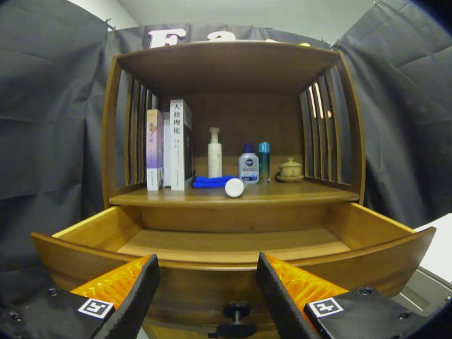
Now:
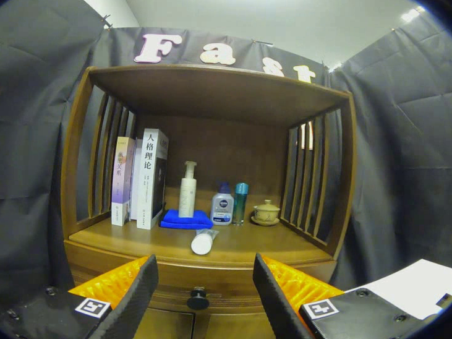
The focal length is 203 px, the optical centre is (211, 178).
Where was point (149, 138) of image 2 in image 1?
[176, 107]
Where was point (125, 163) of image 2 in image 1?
[156, 132]
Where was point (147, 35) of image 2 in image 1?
[152, 32]
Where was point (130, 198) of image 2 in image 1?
[162, 165]
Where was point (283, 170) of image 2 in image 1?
[300, 132]
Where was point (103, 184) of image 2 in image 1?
[137, 157]
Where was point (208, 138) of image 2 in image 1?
[227, 109]
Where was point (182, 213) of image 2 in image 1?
[211, 175]
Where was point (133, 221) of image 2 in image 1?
[167, 187]
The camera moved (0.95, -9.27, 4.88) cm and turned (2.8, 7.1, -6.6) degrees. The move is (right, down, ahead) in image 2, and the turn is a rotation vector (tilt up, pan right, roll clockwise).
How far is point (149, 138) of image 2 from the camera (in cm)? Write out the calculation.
Match in image 1: (176, 107)
Lens distortion: too large to triangulate
Estimated depth ≈ 44.0 cm
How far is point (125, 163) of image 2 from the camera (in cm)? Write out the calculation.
Match in image 1: (156, 132)
Lens distortion: too large to triangulate
Estimated depth ≈ 43.3 cm
